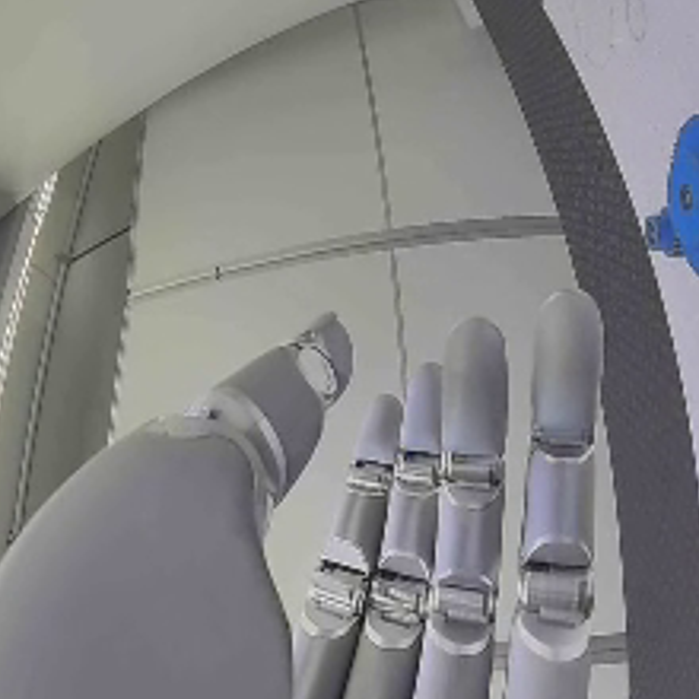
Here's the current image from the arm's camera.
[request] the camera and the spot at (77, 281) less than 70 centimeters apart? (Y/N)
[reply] N
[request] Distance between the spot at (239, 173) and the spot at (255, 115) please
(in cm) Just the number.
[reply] 21
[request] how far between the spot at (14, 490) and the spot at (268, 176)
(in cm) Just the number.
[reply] 141
